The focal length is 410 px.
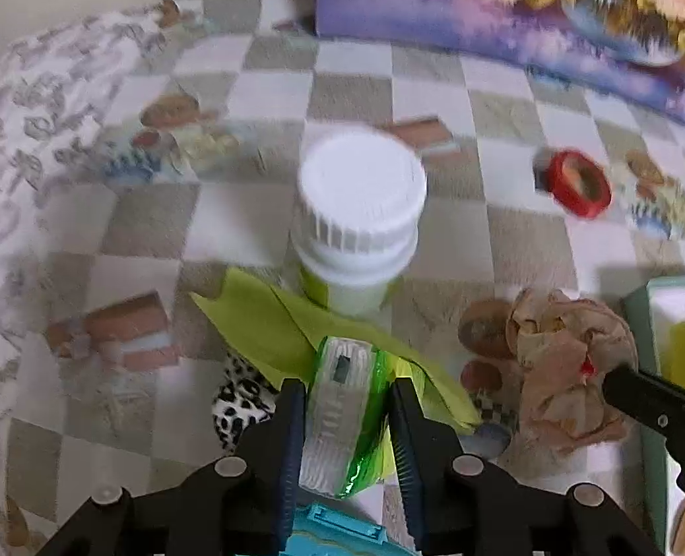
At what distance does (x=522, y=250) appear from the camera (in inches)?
10.10

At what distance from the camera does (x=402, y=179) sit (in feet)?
0.50

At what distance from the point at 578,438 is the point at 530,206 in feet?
0.57

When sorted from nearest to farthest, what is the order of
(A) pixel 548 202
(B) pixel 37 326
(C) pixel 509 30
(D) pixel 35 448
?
(D) pixel 35 448 → (B) pixel 37 326 → (A) pixel 548 202 → (C) pixel 509 30

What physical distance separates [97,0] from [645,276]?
0.67m

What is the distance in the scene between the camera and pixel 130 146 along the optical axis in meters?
0.28

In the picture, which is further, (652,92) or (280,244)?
(652,92)

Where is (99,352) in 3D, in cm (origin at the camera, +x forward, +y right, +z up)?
(21.8, -15.2, -4.6)

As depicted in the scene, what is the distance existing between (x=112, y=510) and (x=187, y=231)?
21.5cm

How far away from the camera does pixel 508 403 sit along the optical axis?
21.7cm

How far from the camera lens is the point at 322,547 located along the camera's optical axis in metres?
0.11

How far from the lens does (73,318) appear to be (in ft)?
0.74

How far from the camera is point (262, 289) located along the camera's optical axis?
0.676ft

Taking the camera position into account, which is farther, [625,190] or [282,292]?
[625,190]

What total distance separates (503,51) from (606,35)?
0.387 ft

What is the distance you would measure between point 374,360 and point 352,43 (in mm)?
326

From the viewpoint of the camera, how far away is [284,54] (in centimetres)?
32.7

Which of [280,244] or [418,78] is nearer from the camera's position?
[280,244]

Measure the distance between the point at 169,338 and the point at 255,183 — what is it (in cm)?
11.8

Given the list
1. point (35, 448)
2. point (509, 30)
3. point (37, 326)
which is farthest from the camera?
point (509, 30)

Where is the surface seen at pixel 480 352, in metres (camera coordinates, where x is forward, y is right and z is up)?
(0.229, 0.083, -0.044)

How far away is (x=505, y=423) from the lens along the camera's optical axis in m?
0.21

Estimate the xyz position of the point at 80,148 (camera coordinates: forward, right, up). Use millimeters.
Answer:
(282, -224, 113)
